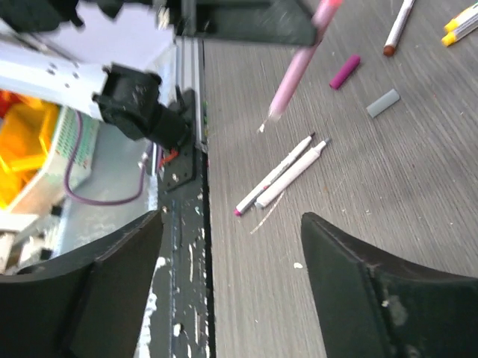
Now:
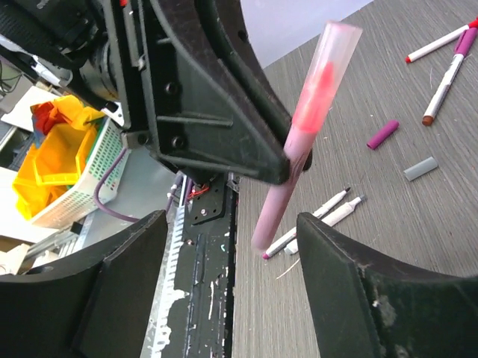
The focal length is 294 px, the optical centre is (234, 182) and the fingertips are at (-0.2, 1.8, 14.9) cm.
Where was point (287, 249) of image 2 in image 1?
[258, 203]
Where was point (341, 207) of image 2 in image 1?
[307, 154]
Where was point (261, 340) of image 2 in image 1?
[240, 294]
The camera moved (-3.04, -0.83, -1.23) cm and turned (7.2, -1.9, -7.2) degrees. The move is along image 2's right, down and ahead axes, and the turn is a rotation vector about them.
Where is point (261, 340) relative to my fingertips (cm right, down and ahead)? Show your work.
Match in image 1: (240, 294)
Lens distortion: small
Corrected for the turn = (240, 294) rotated by (-7.2, 1.9, 7.2) degrees = (233, 339)
Disparity in x = 233 - 261 = -28 px
Pixels from centre = 233 - 234 = -1 px
Depth = (focal length * move right - pixels from centre * move ahead) / disparity = (294 * (-3.04) - (-1) * (-1.23)) / (-28) = (-893.76 - 1.23) / (-28) = -894.99 / (-28) = 32.0 cm
Right of the camera: about 2.9 cm
Down from the camera: about 17.4 cm
From the fingertips = (right, down, depth) - fingertips = (2.9, 17.4, 32.0) - (-0.2, 1.8, 14.9) = (3.1, 15.6, 17.1) cm
Would the fingertips close on that exact spot? no
